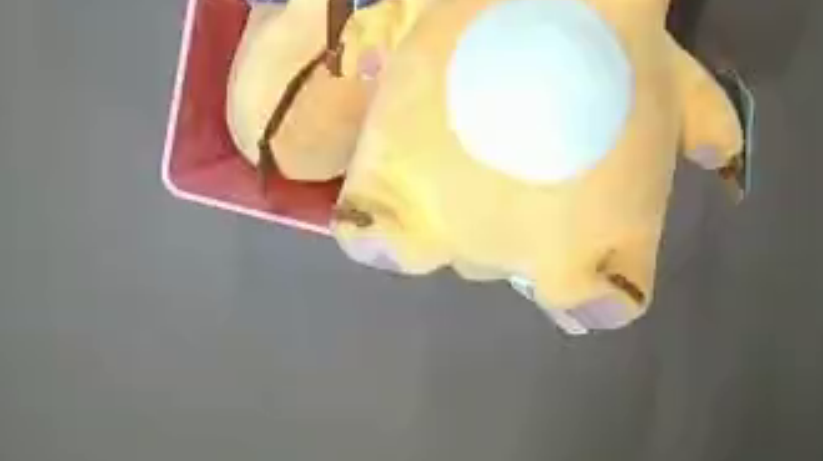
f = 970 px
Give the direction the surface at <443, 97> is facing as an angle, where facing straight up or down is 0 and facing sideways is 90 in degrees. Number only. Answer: 40
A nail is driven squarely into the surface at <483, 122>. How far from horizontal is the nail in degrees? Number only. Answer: 65
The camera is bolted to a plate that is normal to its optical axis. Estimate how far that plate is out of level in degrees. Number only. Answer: 19
